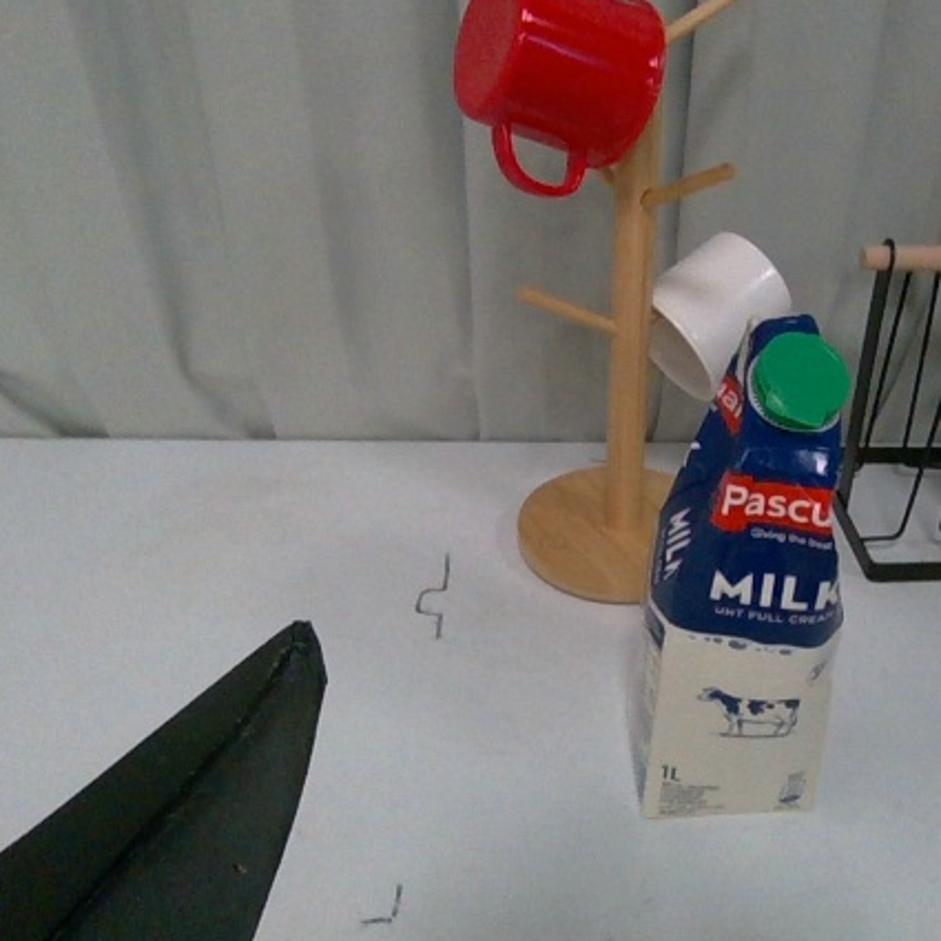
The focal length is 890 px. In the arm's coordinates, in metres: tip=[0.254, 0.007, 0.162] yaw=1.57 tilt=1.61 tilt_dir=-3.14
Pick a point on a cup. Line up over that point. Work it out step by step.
Cup: at (559, 58)
Spot straight below the gripper: below the image
Offset right in the image ≈ -0.021 m
Offset up in the image ≈ 0.306 m
Image right, in the arm's axes = (cos(yaw), sin(yaw)) = (cos(1.57), sin(1.57)) = (0.001, 1.000)
Image up, in the arm's axes = (-sin(yaw), cos(yaw)) = (-1.000, 0.001)
Move = offset right * image right + offset up * image up = -0.021 * (0.001, 1.000) + 0.306 * (-1.000, 0.001) = (-0.306, -0.021) m
New position = tip + move = (0.254, 0.007) + (-0.306, -0.021) = (-0.052, -0.014) m
Length of the move = sqrt((-0.306)^2 + (-0.021)^2) = 0.307 m
Lined up to begin with (within 0.02 m)? 0.307 >= 0.02, so no
